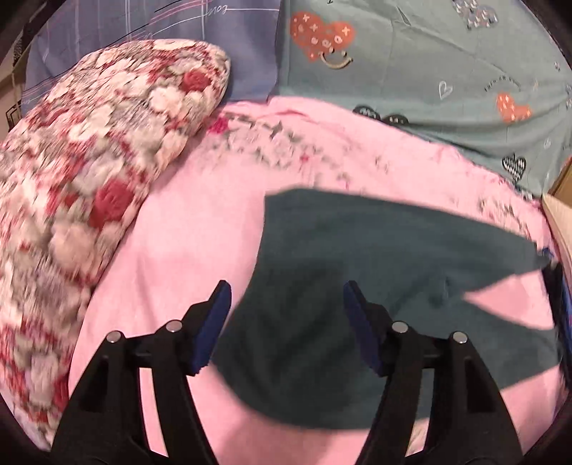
1. Tell me the distance from the viewpoint to pixel (133, 254). A rough figure will do. Reply in plain English.
Around 214 mm.
2. Tell me the distance from the camera to the pink bedspread seen at (200, 229). A rough figure will do. Reply in plain English.
260 mm or so.
3. Identify the one closer to the camera: pixel (236, 117) or pixel (271, 357). Reply in plain English.
Looks like pixel (271, 357).
4. From this vantage point, how far off is pixel (333, 177)? A rough figure will do. Reply in plain English.
It's about 345 mm away.
5. Which object has the greater depth, pixel (405, 111) or pixel (126, 94)? Reply in plain English.
Pixel (405, 111) is the more distant one.
6. What depth would a depth sensor at the camera report for pixel (452, 112)? A rough figure will do. Reply in plain English.
Pixel (452, 112) sits about 394 mm away.
